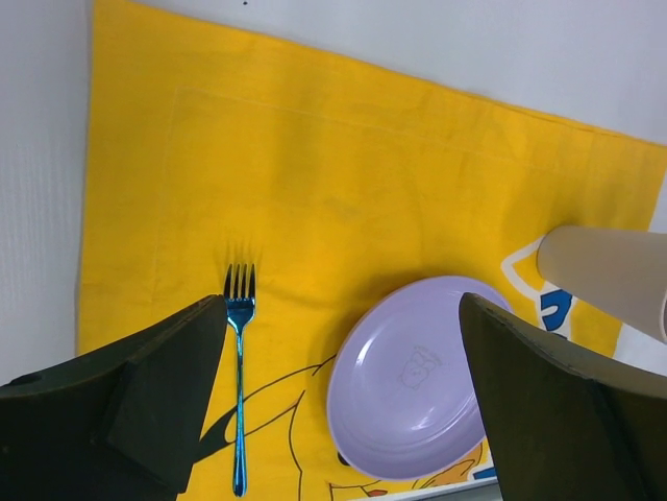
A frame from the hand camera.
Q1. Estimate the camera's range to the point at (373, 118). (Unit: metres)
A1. ~0.306 m

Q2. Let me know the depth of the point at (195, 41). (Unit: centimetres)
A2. ~25.3 cm

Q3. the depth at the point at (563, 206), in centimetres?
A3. ~39.5 cm

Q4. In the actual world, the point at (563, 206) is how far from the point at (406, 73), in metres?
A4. ~0.209 m

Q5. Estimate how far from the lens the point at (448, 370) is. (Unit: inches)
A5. ~15.3 in

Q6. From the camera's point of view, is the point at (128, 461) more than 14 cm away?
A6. no

